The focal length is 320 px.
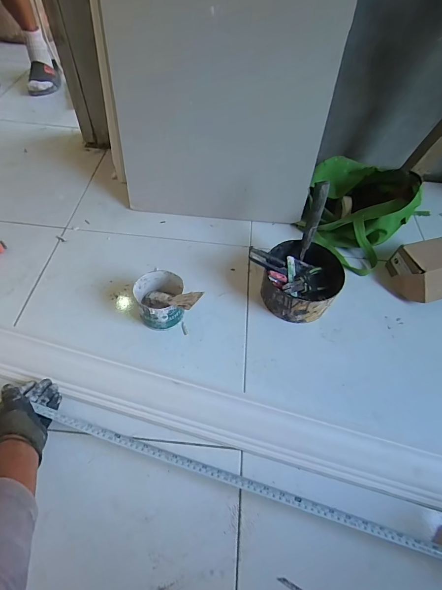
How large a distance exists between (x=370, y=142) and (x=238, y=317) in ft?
2.462

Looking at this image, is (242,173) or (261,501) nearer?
(261,501)

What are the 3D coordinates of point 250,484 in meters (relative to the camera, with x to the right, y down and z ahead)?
(0.047, 0.299, 0.499)

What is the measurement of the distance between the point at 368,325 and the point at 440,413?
225 millimetres

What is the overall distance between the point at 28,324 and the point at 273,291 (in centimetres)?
53.2

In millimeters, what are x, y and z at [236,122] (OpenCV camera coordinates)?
(38, -431, 791)

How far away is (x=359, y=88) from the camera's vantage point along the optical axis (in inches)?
36.80

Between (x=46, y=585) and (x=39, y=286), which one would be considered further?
(x=39, y=286)

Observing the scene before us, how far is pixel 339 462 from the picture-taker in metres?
0.561

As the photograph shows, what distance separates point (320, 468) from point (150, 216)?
2.402 feet

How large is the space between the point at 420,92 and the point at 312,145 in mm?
344

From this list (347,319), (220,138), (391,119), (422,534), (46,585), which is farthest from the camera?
(391,119)

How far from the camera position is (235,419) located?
1.955 feet

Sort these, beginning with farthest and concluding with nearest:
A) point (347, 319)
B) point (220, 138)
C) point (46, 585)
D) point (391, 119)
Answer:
point (391, 119), point (220, 138), point (347, 319), point (46, 585)

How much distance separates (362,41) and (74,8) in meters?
0.745

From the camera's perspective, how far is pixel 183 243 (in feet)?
2.778

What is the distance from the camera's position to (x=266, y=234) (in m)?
0.899

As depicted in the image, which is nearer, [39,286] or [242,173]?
[39,286]

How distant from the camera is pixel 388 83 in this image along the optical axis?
87.5 cm

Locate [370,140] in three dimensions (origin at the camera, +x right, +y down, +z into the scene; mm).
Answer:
(477, -491, 1006)

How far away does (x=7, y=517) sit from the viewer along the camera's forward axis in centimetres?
32.5

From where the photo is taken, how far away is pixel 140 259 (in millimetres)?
812

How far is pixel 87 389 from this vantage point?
59.3 cm
